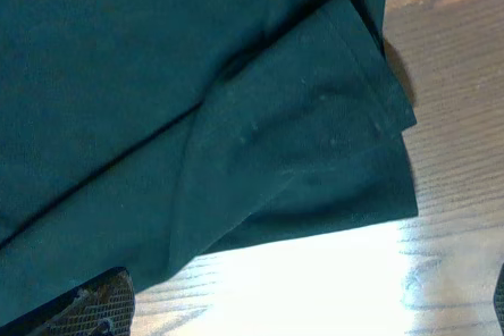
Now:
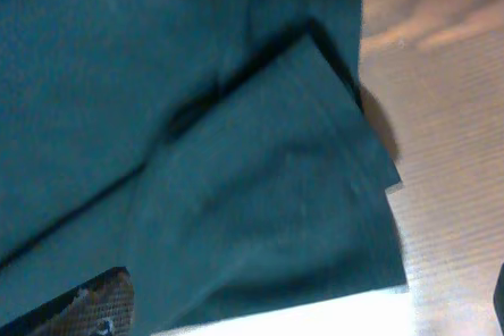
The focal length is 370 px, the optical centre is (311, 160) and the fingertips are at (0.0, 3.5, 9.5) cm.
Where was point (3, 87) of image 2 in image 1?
[83, 34]
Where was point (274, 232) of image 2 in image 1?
[307, 162]
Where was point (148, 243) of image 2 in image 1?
[201, 170]
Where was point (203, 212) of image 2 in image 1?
[249, 143]
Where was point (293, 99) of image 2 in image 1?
[329, 47]
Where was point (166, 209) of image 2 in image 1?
[217, 140]
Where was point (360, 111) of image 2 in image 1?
[384, 61]
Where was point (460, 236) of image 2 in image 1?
[465, 177]
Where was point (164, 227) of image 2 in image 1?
[215, 156]
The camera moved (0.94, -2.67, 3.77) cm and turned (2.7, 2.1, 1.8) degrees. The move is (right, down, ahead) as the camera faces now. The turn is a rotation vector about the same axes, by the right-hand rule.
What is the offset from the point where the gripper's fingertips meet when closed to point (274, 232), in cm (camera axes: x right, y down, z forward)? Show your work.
Match in image 1: (307, 162)
Lens distortion: small
Corrected for the turn = (307, 162) rotated by (-2.7, -2.1, -1.8) degrees = (294, 180)
Parallax in y = 180 - 232 = -52 px
Pixels from centre = 180 - 160 = 20 px
Depth = (focal length * move down - pixels from centre * move ahead) / parallax = (370 * (-2.67) - 20 * 3.77) / (-52) = (-987.9 - 75.4) / (-52) = -1063.3 / (-52) = 20.4 cm
Right of the camera = (x - centre x) * depth / focal length = (274 - 311) * 20.4 / 370 = -2.0 cm
Down from the camera = (y - centre y) * depth / focal length = (232 - 160) * 20.4 / 370 = 4.0 cm
From the fingertips = (right, down, depth) - fingertips = (-2.0, 4.0, 20.4) - (0.0, 3.5, 9.5) = (-2.0, 0.5, 10.9) cm
If I closed now, would that point be between the fingertips? no
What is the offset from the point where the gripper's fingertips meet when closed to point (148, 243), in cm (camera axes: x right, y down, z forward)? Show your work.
Match in image 1: (201, 170)
Lens distortion: small
Corrected for the turn = (201, 170) rotated by (-2.7, -2.1, -1.8) degrees = (186, 191)
Parallax in y = 191 - 243 = -52 px
Pixels from centre = 191 - 160 = 31 px
Depth = (focal length * move down - pixels from centre * move ahead) / parallax = (370 * (-2.67) - 31 * 3.77) / (-52) = (-987.9 - 116.87) / (-52) = -1104.77 / (-52) = 21.2 cm
Right of the camera = (x - centre x) * depth / focal length = (148 - 311) * 21.2 / 370 = -9.3 cm
Down from the camera = (y - centre y) * depth / focal length = (243 - 160) * 21.2 / 370 = 4.8 cm
From the fingertips = (right, down, depth) - fingertips = (-9.3, 4.8, 21.2) - (0.0, 3.5, 9.5) = (-9.3, 1.3, 11.7) cm
If I closed now, would that point be between the fingertips? no
